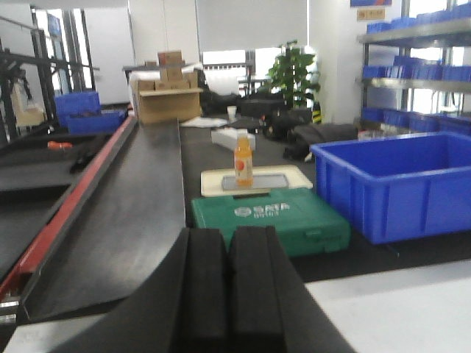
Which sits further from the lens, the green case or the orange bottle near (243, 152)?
the orange bottle
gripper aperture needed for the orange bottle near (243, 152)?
around 0.061 m
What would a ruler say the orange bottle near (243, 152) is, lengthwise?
around 0.194 m
